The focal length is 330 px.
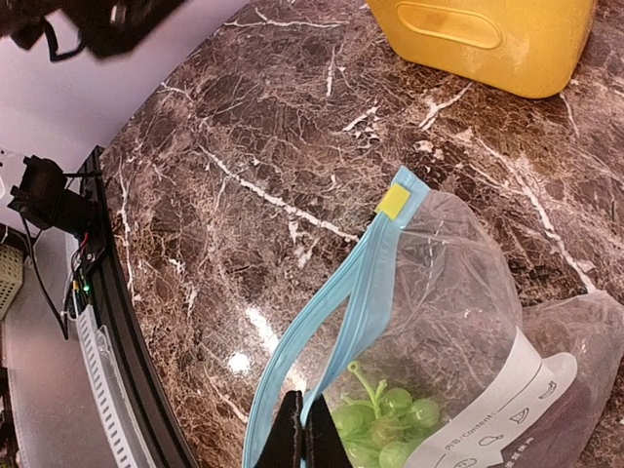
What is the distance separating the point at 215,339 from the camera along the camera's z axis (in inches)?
11.02

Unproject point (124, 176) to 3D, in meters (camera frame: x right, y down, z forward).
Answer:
(-0.281, -0.091, 0.470)

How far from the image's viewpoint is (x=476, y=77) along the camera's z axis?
0.24m

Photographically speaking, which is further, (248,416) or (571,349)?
(248,416)

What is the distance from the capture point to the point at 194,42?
0.54m

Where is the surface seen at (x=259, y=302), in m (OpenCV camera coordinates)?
(-0.036, 0.057, 0.273)

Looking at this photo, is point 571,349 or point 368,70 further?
point 368,70

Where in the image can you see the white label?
[507, 409]

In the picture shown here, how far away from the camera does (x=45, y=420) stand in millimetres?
374

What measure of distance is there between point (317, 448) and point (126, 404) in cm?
34.2

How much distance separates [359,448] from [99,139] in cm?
69.8

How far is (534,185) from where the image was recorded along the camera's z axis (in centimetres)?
20.2

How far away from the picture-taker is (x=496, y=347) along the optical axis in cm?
17.6

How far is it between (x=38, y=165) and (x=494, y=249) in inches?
20.69

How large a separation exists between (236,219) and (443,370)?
8.91 inches

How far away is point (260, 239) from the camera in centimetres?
29.7

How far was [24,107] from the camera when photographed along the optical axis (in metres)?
0.45

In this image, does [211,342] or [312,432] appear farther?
[211,342]

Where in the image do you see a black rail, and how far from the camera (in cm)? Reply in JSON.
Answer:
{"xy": [118, 321], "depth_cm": 35.4}
